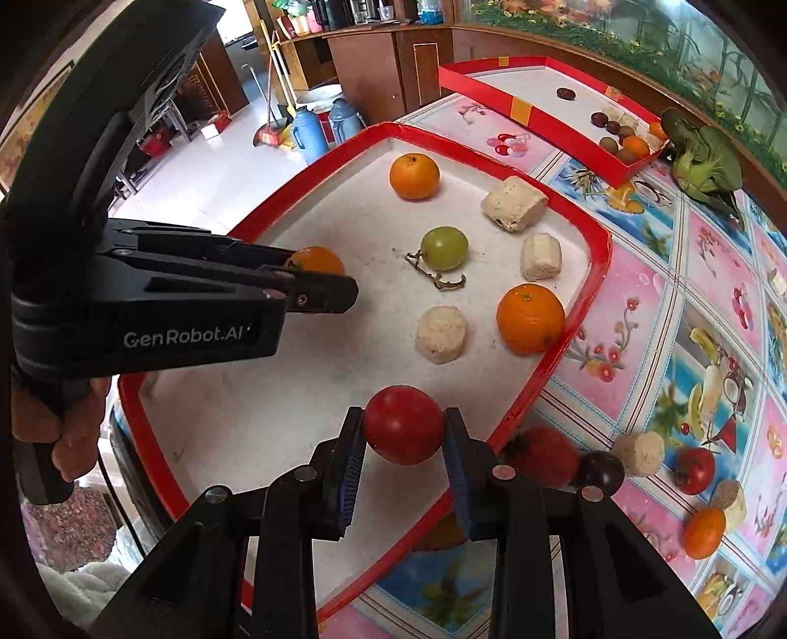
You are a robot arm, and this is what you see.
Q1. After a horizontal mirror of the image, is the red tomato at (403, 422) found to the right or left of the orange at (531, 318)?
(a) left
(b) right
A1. (b)

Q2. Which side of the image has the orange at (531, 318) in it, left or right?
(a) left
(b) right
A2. (b)

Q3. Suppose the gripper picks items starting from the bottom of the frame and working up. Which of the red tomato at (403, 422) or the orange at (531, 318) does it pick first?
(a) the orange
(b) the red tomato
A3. (b)

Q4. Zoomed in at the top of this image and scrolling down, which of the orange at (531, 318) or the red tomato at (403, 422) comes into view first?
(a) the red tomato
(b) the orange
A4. (b)

